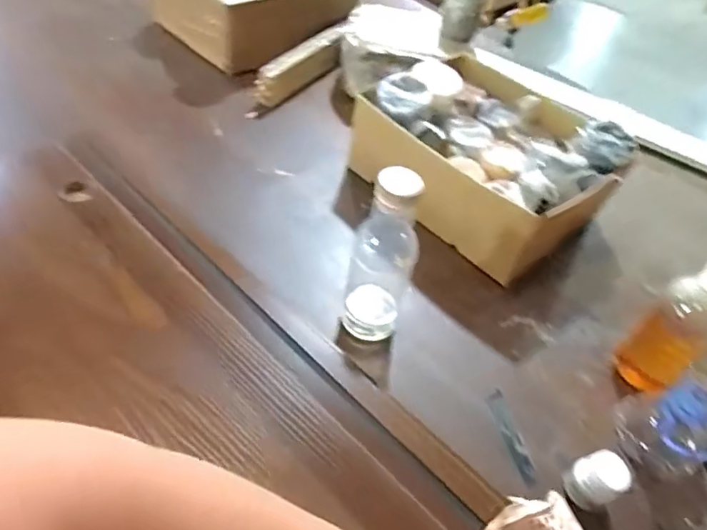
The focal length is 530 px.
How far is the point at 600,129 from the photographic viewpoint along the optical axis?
2.267 feet

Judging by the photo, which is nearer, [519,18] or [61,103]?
[61,103]

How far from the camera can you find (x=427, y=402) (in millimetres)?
569

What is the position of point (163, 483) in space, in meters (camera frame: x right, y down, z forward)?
(-0.086, 0.099, 0.241)

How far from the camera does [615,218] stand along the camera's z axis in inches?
34.63

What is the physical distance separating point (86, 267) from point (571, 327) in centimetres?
54.4

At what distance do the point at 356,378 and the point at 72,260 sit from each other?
0.291m

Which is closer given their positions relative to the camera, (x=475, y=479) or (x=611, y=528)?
(x=475, y=479)

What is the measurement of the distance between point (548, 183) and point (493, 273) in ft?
0.422

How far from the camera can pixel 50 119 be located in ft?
2.688

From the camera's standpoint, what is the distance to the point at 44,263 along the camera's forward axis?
500 millimetres

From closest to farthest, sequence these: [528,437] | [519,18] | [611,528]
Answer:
[611,528] < [528,437] < [519,18]

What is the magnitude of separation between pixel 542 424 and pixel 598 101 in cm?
71.1

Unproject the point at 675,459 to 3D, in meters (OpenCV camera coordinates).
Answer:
(0.325, 0.196, 0.536)

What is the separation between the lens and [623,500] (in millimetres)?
513

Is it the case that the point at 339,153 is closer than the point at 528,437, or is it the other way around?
the point at 528,437

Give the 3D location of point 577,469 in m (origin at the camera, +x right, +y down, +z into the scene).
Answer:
(0.210, 0.192, 0.499)

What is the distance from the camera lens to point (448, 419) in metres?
0.557

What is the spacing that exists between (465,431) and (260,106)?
2.017 ft

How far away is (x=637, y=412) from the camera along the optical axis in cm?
56.7

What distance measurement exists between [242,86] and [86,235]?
0.478 metres

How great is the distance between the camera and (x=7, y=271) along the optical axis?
1.610 feet

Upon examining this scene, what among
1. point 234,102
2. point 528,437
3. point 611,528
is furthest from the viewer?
point 234,102
